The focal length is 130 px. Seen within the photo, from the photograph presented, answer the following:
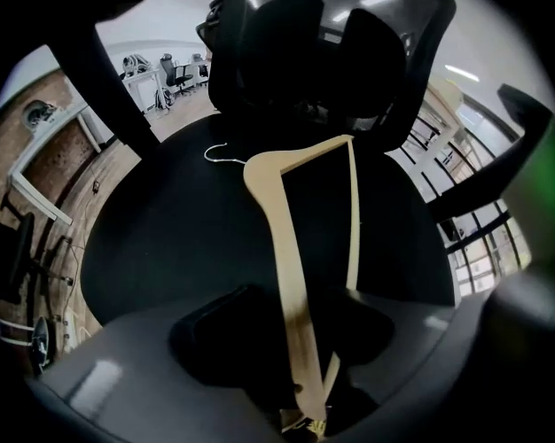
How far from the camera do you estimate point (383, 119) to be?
8.00 inches

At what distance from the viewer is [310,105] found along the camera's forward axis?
22.8 centimetres

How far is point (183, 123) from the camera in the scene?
1171mm

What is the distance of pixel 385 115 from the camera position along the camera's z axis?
7.68 inches
